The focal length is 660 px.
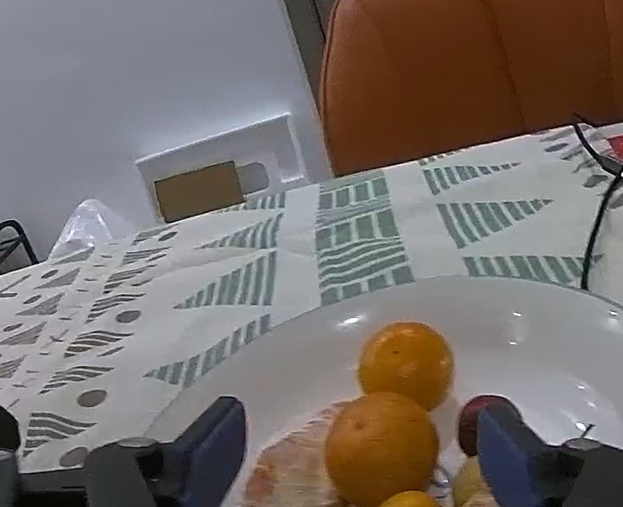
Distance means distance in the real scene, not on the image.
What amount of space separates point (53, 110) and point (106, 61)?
22.7 cm

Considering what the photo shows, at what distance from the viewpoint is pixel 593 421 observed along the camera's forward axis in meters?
0.218

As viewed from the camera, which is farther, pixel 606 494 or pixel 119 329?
pixel 119 329

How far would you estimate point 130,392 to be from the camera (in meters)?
0.363

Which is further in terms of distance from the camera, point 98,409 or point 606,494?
point 98,409

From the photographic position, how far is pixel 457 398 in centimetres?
26.7

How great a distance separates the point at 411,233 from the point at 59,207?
174.7cm

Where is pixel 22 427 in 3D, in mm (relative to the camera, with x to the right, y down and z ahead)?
(-171, 101, 356)

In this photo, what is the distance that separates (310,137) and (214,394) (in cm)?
156.5

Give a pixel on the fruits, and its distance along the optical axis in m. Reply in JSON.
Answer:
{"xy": [382, 449], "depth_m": 0.215}

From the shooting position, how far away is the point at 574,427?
0.223 m

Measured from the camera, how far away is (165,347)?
1.294 feet

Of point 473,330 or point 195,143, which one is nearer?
point 473,330

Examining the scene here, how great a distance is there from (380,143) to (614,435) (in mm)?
559

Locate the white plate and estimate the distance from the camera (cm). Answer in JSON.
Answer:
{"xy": [607, 351], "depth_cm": 22.7}

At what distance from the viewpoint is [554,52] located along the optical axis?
758 mm

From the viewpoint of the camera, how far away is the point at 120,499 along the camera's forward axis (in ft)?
0.261

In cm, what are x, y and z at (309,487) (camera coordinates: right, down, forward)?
(-0.2, 8.5, 23.3)

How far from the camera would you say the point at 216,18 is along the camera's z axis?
1683 millimetres
